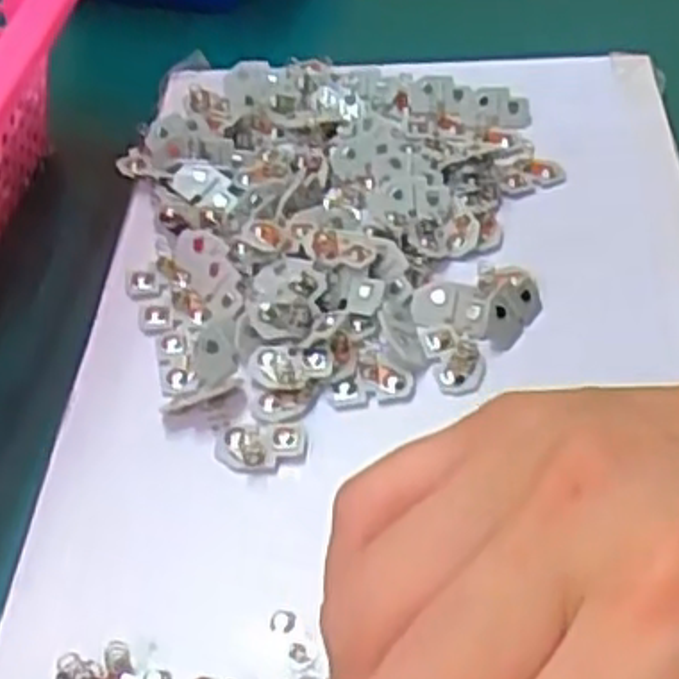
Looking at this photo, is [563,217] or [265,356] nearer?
[265,356]

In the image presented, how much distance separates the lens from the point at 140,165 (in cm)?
41.1

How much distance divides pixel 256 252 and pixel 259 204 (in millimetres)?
24

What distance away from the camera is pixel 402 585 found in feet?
0.587

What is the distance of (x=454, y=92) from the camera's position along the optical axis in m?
0.417

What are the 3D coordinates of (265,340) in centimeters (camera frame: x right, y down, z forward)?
(-2.3, 0.0, 33.3)

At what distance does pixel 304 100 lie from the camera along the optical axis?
0.422m

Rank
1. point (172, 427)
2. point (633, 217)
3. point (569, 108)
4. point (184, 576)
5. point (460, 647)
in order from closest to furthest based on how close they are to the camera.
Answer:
point (460, 647) → point (184, 576) → point (172, 427) → point (633, 217) → point (569, 108)

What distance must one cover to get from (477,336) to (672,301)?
65mm

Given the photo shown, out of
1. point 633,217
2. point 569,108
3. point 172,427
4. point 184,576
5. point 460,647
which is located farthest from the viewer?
point 569,108

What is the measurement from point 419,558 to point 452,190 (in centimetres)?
22.0

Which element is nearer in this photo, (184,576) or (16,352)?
(184,576)

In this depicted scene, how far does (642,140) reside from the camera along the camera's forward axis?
1.303ft

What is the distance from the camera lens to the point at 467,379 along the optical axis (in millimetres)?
325

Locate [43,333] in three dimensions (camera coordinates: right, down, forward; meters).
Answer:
(-0.114, -0.002, 0.406)

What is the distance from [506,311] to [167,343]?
10.9 cm

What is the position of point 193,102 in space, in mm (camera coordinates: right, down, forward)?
(-60, -98, 433)

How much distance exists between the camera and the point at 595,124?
0.407 meters

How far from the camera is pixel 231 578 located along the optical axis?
28.7cm

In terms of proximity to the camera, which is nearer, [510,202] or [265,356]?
[265,356]

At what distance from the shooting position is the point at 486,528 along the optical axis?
17.2cm

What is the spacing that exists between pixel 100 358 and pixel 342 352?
79 millimetres

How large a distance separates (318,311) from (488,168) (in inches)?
3.89
